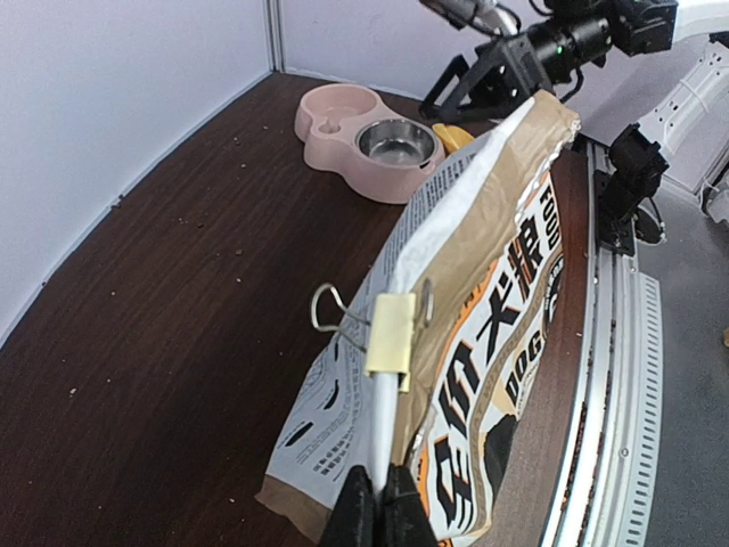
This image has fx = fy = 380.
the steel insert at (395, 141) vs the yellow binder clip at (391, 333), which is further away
The steel insert.
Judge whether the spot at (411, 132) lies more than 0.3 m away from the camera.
Yes.
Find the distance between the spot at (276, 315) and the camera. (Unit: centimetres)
42.0 cm.
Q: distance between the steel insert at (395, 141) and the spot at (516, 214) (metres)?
0.449 m.
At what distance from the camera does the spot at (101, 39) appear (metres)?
0.384 m.
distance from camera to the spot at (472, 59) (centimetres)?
65.4 cm.
